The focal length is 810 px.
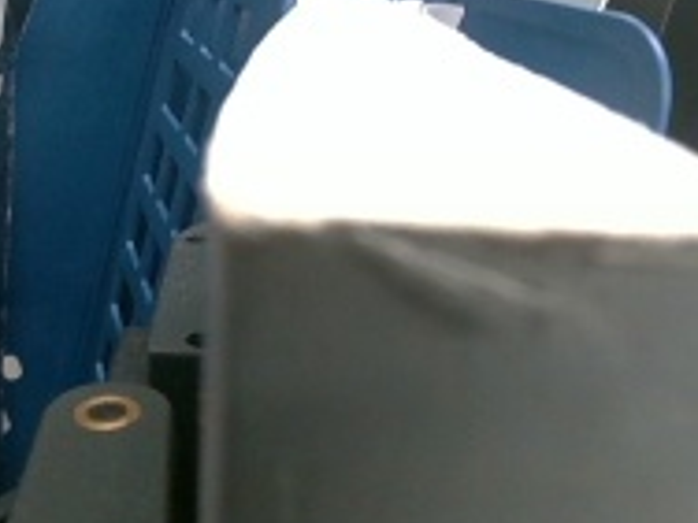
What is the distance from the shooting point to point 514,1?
212mm

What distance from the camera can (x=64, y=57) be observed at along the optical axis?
193 millimetres

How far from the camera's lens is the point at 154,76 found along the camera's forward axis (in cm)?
20.2

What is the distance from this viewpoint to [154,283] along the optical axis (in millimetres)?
183

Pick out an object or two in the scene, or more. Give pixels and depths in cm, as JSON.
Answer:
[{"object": "blue divider", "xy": [202, 76], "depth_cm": 16.6}]

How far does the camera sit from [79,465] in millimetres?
65

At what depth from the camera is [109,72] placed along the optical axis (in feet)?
0.654

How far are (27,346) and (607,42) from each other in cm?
16.9

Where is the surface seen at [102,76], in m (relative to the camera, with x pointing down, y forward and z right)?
(-0.048, 0.199, -0.063)

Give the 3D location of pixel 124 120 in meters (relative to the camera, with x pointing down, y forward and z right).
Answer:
(-0.037, 0.205, -0.059)

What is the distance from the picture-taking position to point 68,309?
0.220 m

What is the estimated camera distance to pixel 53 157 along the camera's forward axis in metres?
0.201
